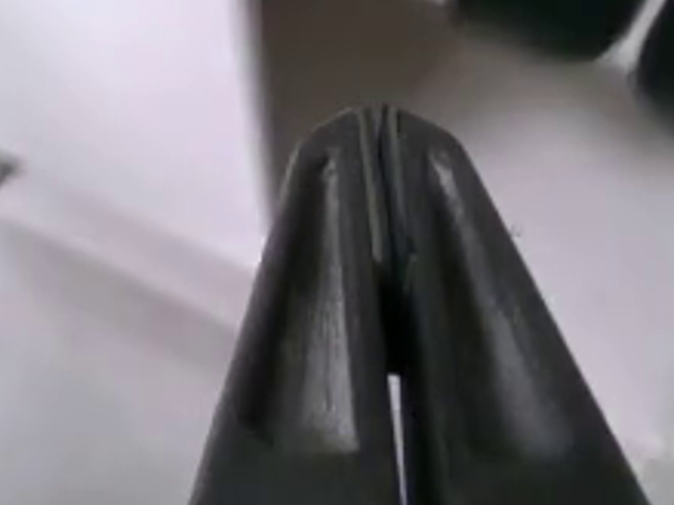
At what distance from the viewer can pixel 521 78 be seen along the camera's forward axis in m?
0.73

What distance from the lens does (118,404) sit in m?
0.80

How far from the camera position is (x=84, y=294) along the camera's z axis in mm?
822

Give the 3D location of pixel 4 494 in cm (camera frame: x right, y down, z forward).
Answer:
(-25.4, 18.3, 77.1)

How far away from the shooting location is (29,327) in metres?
0.82

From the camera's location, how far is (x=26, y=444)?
787mm

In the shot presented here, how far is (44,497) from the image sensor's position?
0.77 meters

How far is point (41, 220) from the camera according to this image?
85.8 centimetres

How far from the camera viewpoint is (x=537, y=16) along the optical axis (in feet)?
1.50

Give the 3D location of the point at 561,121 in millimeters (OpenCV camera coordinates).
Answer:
(158, -94, 716)

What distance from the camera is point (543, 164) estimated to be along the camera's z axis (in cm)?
70.5

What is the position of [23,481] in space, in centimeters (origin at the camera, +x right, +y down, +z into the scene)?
(-24.2, 17.5, 77.6)
